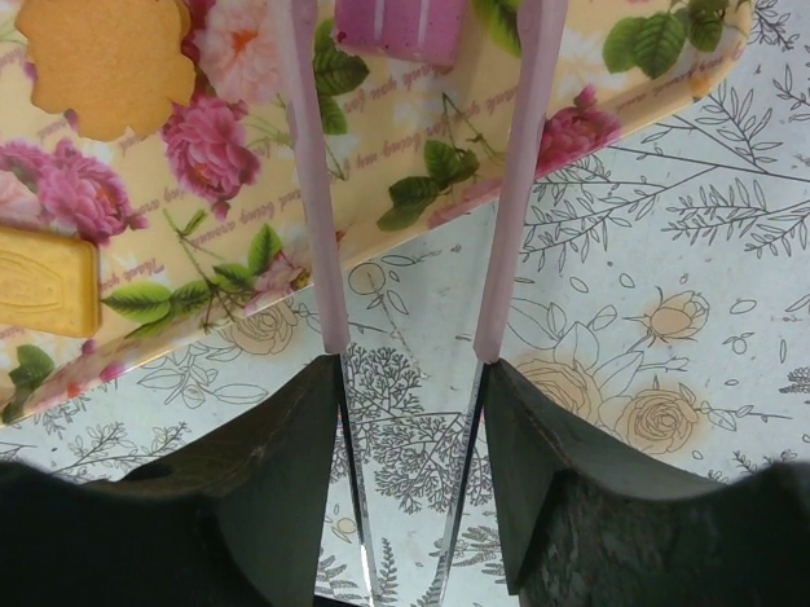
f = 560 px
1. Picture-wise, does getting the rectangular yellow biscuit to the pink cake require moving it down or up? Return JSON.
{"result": "up"}
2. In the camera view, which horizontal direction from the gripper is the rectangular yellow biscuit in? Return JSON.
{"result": "left"}
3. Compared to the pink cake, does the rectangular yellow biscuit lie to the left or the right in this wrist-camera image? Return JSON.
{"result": "left"}
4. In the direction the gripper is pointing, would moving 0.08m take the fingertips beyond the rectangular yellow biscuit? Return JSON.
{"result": true}
